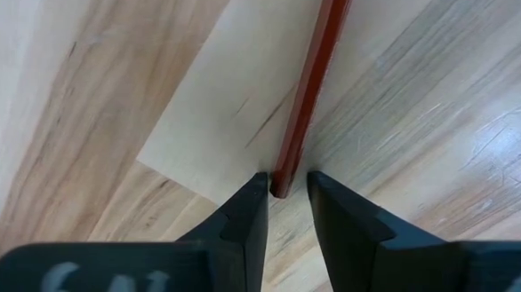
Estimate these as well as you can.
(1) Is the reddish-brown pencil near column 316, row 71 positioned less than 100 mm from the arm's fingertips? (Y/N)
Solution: Y.
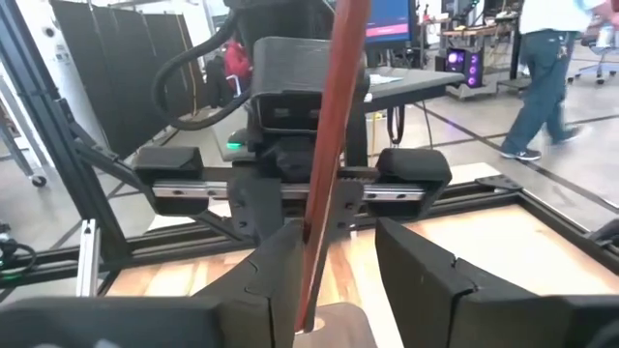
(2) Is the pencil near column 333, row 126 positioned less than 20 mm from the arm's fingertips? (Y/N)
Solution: N.
